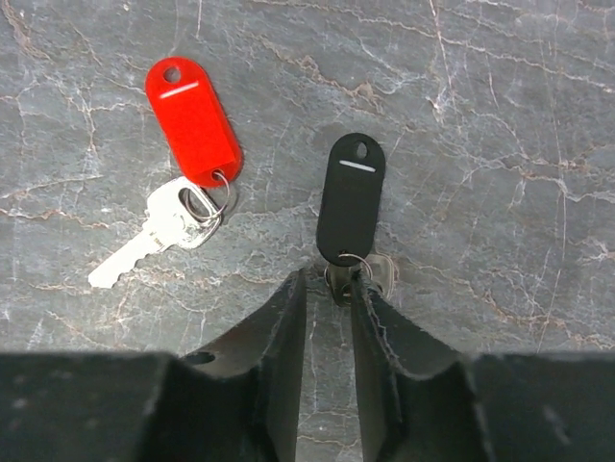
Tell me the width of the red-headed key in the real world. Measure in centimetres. 2.2
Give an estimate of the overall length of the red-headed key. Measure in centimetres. 4.9
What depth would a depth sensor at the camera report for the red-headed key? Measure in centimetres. 14.8
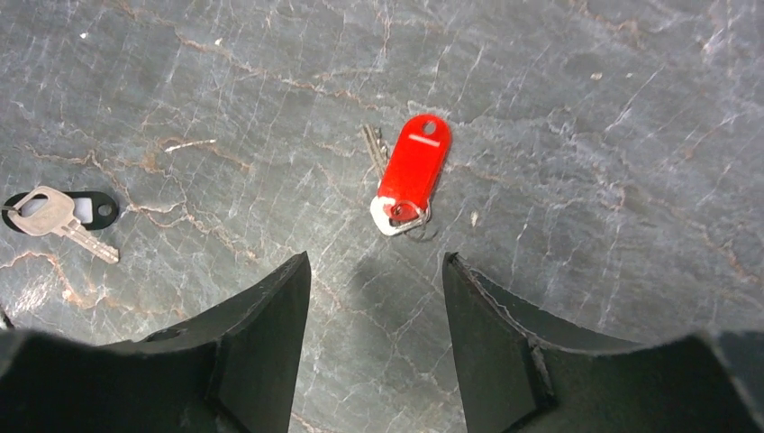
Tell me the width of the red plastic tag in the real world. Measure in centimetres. 2.2
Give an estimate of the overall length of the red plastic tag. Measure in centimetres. 4.9
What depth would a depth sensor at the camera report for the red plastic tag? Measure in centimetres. 16.9
